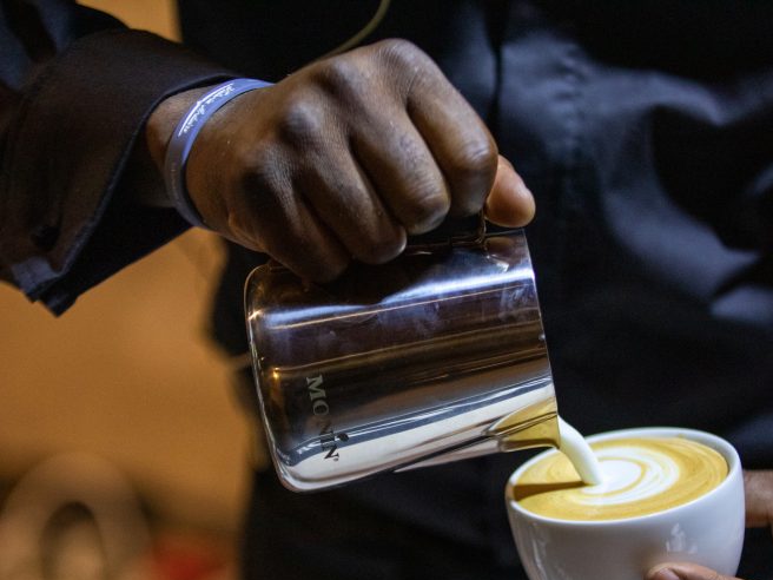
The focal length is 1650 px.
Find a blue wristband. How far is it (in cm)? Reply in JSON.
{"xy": [189, 137], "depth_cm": 68.6}
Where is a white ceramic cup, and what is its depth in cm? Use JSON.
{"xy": [631, 544], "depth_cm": 68.5}
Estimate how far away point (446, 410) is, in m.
0.682
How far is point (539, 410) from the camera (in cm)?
69.5
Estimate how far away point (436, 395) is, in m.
0.676
